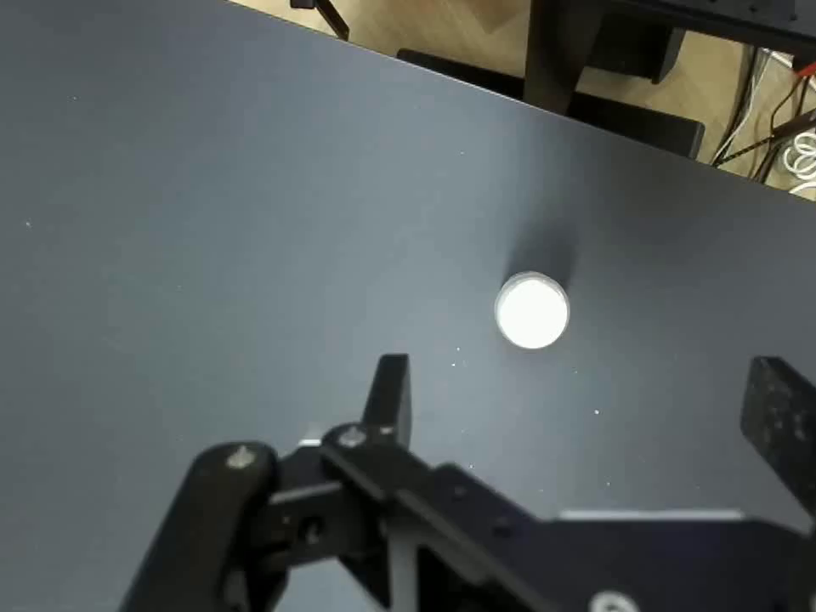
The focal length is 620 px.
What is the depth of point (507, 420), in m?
0.511
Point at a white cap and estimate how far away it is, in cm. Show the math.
Location: (531, 300)
Edge pixels: (515, 344), (548, 277)
Size in pixels = sqrt((548 - 515)^2 + (344 - 277)^2) = 75 px
Real size ≈ 4.7 cm
Distance from the camera = focal length * real size / size in pixels = 620 * 4.7 / 75 = 38.9 cm
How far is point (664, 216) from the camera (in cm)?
48.5
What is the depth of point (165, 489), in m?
0.537
